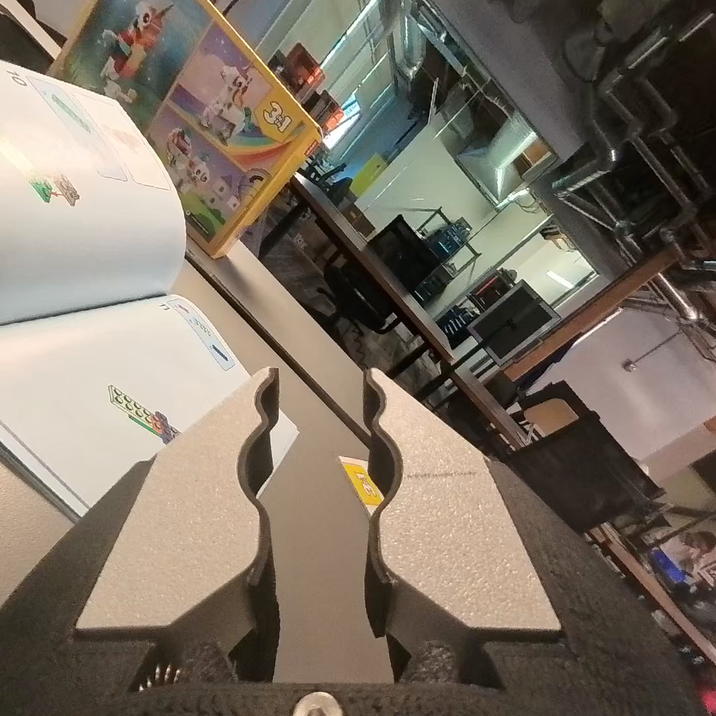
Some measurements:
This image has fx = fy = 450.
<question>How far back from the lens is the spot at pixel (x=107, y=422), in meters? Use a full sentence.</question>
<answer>The camera sees the spot at pixel (x=107, y=422) at a depth of 0.174 meters.</answer>
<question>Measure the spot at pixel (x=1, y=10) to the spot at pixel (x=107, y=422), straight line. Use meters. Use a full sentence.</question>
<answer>The spot at pixel (x=107, y=422) lies at a distance from the spot at pixel (x=1, y=10) of about 0.503 meters.</answer>
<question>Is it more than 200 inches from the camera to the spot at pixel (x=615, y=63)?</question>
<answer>No.</answer>
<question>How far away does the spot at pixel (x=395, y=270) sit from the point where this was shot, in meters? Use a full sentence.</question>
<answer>Measured from the camera, the spot at pixel (x=395, y=270) is 3.239 meters away.</answer>
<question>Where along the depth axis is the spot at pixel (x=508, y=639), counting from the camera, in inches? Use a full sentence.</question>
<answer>The spot at pixel (x=508, y=639) appears at a camera distance of 2.4 inches.</answer>
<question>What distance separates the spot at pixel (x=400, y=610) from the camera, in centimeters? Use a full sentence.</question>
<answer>The spot at pixel (x=400, y=610) appears at a camera distance of 6.7 centimeters.</answer>
